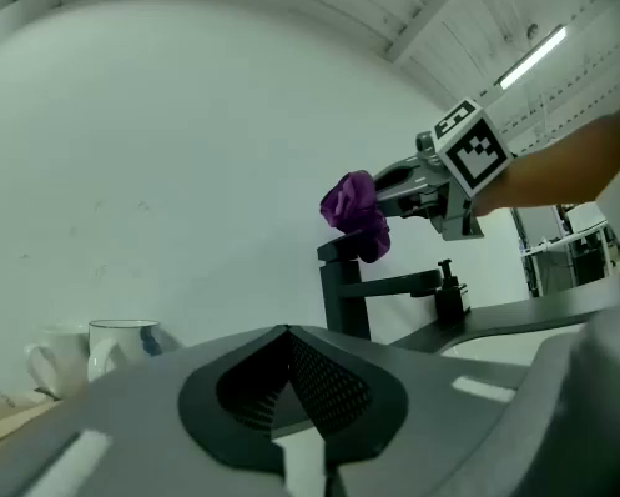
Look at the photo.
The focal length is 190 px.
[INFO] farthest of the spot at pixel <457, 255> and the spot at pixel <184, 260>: spot at pixel <457, 255>
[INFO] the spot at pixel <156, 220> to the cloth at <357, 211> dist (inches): 10.6
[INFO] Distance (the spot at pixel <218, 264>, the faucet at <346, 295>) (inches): 6.8
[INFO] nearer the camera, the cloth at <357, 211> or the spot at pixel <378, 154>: cloth at <357, 211>
